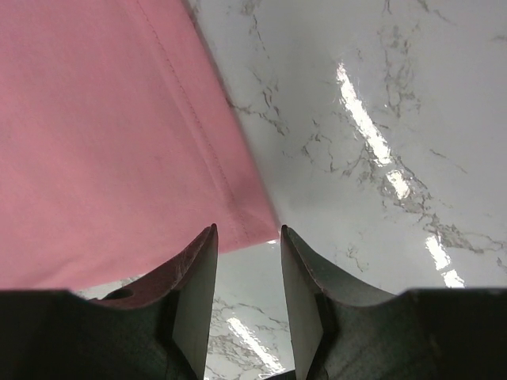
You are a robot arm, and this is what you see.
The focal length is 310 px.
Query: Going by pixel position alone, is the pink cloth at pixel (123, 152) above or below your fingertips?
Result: In the image, the pink cloth at pixel (123, 152) is above the fingertips.
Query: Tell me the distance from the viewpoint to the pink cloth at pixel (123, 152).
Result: Its depth is about 16.3 centimetres.
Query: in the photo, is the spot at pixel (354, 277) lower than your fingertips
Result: Yes.
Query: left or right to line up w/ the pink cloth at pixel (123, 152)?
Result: Left for the pink cloth at pixel (123, 152).
